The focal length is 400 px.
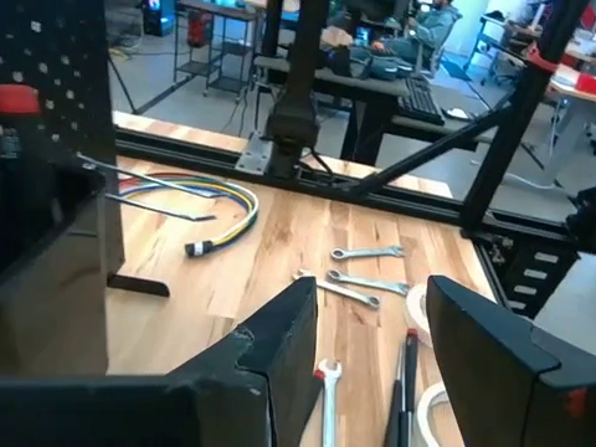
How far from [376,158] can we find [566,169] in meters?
3.14

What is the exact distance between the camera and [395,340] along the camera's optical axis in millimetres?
482

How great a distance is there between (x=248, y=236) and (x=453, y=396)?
53.4cm

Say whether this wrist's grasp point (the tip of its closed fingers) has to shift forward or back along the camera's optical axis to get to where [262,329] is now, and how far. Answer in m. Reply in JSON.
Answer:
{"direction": "back", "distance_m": 0.034}

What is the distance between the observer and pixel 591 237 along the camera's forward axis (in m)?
0.71

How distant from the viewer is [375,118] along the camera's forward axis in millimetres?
1217

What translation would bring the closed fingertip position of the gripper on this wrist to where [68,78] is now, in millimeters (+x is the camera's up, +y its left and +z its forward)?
(129, 192, 211)

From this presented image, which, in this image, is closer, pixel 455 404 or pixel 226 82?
pixel 455 404

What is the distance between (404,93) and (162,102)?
256.8 centimetres

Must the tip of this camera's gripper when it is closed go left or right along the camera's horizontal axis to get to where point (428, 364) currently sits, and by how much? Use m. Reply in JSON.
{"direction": "right", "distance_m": 0.133}

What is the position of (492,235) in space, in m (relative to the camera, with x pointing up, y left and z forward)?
(-0.022, -0.366, 0.725)

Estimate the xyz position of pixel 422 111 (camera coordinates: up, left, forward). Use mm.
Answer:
(350, -390, 1222)

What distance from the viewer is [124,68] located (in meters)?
3.78

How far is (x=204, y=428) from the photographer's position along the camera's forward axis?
1.54 inches

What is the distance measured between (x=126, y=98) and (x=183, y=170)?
284.2 centimetres

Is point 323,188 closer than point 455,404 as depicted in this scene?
No

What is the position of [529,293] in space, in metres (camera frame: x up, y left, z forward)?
(-0.143, -0.473, 0.775)

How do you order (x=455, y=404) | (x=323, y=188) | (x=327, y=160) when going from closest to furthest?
1. (x=455, y=404)
2. (x=323, y=188)
3. (x=327, y=160)

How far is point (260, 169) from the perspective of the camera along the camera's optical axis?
0.75 metres

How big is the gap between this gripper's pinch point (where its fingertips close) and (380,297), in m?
0.45

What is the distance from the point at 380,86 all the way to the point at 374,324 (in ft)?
2.87

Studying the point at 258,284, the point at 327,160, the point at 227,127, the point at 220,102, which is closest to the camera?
the point at 258,284

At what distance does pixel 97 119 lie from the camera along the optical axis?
366mm

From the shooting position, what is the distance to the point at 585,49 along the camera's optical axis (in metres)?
3.33

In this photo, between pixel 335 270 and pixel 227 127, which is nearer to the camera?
pixel 335 270

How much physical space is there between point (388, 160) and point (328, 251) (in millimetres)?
781

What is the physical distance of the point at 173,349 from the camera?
0.43m
